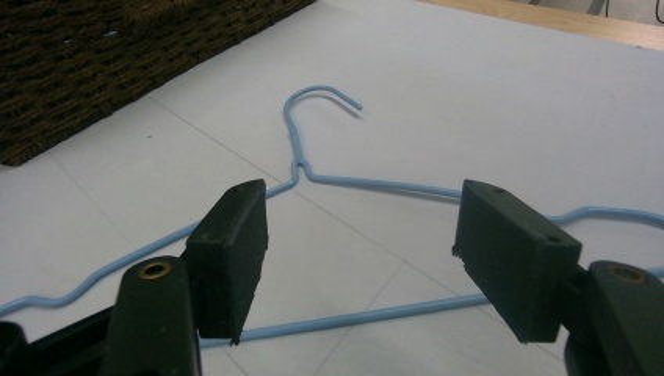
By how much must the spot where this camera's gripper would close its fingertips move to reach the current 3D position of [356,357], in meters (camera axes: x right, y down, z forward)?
(0.003, 0.071, 0.043)

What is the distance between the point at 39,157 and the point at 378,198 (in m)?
0.272

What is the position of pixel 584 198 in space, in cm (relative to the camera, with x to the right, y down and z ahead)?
(15.0, 0.6, 20.0)

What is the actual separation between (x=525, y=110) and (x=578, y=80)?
0.209ft

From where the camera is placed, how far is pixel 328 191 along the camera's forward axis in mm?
222

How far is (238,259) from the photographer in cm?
7.4

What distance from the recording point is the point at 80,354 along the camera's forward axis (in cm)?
6.0

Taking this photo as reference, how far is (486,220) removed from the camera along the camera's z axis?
0.286 feet

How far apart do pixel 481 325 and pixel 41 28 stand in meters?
0.340

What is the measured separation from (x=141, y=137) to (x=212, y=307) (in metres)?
0.254

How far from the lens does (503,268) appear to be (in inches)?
3.17

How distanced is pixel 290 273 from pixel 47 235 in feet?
0.544

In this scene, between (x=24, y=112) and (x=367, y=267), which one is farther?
(x=24, y=112)

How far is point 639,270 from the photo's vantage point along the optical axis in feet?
0.219

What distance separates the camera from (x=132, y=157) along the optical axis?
26.2cm

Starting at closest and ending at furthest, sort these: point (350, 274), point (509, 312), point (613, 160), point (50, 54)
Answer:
point (509, 312), point (350, 274), point (613, 160), point (50, 54)

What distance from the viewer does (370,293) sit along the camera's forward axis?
0.572ft

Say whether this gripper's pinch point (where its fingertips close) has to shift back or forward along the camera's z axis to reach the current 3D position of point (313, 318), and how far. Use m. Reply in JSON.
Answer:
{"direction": "forward", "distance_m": 0.056}

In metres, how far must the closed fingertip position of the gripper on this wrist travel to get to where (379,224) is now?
0.092

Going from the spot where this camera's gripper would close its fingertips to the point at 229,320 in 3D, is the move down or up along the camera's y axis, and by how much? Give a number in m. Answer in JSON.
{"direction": "down", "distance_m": 0.021}

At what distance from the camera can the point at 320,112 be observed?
0.278 m

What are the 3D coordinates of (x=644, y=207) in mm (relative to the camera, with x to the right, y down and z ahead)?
(178, 11, 192)

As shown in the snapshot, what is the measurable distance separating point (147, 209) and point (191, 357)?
20.6 centimetres

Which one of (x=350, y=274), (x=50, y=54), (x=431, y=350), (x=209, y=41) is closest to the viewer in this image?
(x=431, y=350)

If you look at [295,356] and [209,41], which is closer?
[295,356]

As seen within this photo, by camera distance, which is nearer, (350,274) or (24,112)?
(350,274)

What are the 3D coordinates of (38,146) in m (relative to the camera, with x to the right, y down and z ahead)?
(-0.235, -0.033, 0.271)
